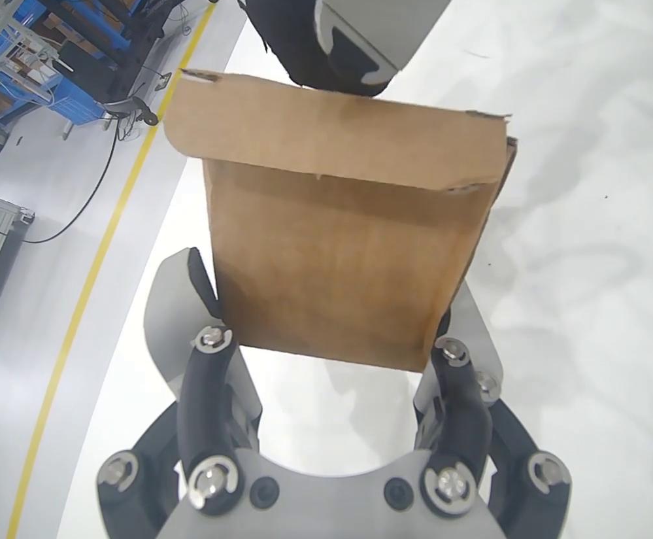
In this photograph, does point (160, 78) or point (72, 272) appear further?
point (160, 78)

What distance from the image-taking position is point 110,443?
26.3 centimetres

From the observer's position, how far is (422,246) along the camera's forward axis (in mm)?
93

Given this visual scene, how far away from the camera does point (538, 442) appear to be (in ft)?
0.48

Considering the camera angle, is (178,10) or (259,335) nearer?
(259,335)

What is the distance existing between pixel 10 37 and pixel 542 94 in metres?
2.97

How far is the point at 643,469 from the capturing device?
0.12 meters

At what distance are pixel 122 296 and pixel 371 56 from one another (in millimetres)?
1688

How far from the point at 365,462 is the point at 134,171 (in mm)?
2065

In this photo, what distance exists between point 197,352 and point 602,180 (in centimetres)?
22.5

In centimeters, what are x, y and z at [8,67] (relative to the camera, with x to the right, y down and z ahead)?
(-256.1, -162.2, 234.2)

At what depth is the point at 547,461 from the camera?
7.1 cm

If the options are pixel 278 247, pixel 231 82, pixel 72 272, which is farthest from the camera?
pixel 72 272

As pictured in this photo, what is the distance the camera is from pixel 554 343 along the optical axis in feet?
0.51

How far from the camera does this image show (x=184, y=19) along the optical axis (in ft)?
7.21

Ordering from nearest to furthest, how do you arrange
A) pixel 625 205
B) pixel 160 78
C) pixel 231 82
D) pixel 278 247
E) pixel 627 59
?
1. pixel 231 82
2. pixel 278 247
3. pixel 625 205
4. pixel 627 59
5. pixel 160 78

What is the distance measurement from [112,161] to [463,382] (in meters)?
2.45

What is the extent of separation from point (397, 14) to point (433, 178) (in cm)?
3.9

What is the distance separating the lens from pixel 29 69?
253.1 centimetres

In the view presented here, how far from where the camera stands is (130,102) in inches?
68.18

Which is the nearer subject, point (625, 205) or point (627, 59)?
point (625, 205)

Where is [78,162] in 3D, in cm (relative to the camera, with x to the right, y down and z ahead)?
(-183.0, -78.8, 227.6)

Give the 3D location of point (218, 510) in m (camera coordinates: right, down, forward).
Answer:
(-0.021, 0.046, 0.058)
